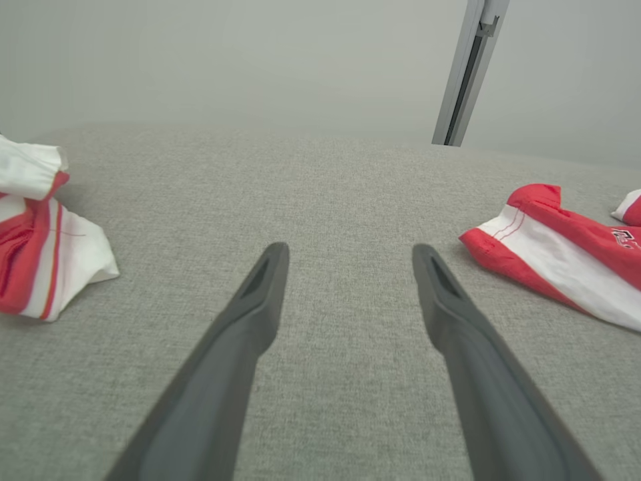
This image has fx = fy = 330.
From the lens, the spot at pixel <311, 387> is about 6.1 in away.
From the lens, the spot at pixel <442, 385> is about 6.1 in away.
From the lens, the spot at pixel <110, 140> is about 14.4 in away.
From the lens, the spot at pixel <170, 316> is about 7.2 in away.
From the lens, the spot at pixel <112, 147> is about 13.6 in away.
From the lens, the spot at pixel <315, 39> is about 23.3 in away.
